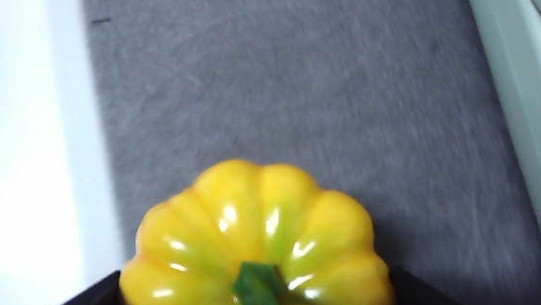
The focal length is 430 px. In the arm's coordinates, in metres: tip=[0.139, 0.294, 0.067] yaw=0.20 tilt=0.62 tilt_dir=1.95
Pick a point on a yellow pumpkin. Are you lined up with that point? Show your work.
Yellow pumpkin: pixel (257, 276)
Going straight down, the gripper lands at: (259, 283)
Error right in the picture ≈ 0.002 m
Error up in the picture ≈ 0.002 m
Picture right, in the arm's axes = (cos(yaw), sin(yaw)) = (cos(0.20), sin(0.20)) = (0.980, 0.199)
Picture up, in the arm's axes = (-sin(yaw), cos(yaw)) = (-0.199, 0.980)
Move = error right · picture right + error up · picture up = 0.002 · (0.980, 0.199) + 0.002 · (-0.199, 0.980) = (0.002, 0.002) m
New position = tip + move = (0.139, 0.294) + (0.002, 0.002) = (0.141, 0.296) m
Distance to move = √(0.002² + 0.002²) = 0.003 m
Lined up (within 0.02 m)? 0.003 < 0.02, so yes
